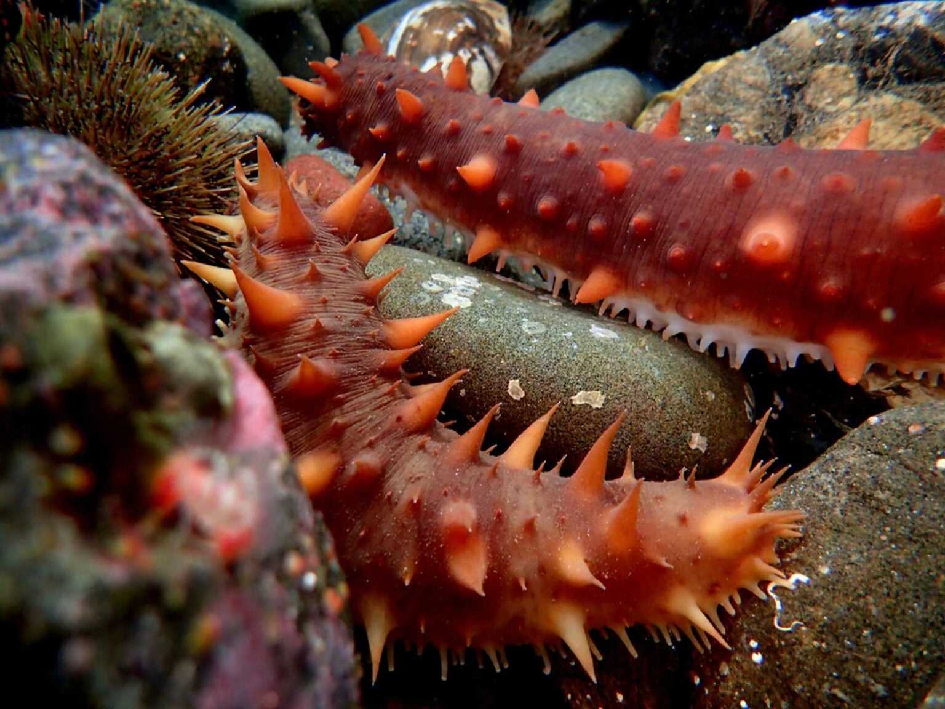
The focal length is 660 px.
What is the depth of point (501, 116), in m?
0.297
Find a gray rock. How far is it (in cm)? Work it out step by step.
Position in the image: (569, 372)
Edges: (370, 269), (742, 442)
Size in the image = √((742 - 370)² + (442 - 269)²) = 410 px
Actual size ≈ 16.3 cm
Distance from the camera = focal length · actual size / size in the image = 660 · 16.3 / 410 = 26.2 cm
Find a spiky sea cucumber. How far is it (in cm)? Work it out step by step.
Position in the image: (462, 496)
Edges: (193, 264), (722, 643)
Size in the image = √((722 - 193)² + (643 - 264)²) = 651 px
Actual size ≈ 18.9 cm
Distance from the camera = focal length · actual size / size in the image = 660 · 18.9 / 651 = 19.2 cm
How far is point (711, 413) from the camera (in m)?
0.260
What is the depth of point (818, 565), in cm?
20.8
